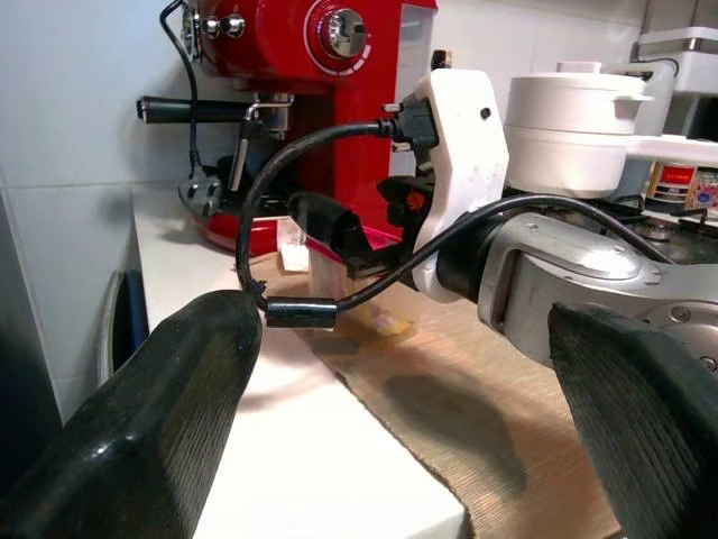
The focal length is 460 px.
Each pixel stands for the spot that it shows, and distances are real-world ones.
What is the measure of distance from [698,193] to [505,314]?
0.752 metres

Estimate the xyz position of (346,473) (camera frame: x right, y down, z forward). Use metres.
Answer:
(-0.008, 0.091, 0.204)

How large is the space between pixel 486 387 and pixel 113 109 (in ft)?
1.747

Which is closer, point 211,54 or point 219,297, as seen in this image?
point 219,297

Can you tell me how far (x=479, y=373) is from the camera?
28.1cm

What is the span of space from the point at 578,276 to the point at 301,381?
163 mm

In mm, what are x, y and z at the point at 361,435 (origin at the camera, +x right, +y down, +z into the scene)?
(-1, 82, 229)

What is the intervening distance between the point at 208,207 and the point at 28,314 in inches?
10.66

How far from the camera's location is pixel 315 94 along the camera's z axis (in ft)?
1.525

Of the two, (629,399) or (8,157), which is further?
(8,157)

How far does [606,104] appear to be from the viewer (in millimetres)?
596

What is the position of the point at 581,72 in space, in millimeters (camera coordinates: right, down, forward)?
(317, -288, 657)

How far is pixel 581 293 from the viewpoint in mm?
171

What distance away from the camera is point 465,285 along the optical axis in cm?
21.6

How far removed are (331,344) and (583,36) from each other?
0.848 metres

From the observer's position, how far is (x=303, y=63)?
42.7cm

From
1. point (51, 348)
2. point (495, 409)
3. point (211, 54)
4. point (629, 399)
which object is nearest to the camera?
point (629, 399)

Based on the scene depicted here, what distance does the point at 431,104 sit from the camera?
203 mm

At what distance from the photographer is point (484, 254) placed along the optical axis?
0.206 meters

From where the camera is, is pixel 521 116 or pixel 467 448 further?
pixel 521 116

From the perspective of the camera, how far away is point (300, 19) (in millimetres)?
408

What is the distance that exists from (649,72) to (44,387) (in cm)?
101.3

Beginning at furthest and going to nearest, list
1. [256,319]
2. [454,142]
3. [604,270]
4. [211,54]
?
[211,54] → [454,142] → [604,270] → [256,319]
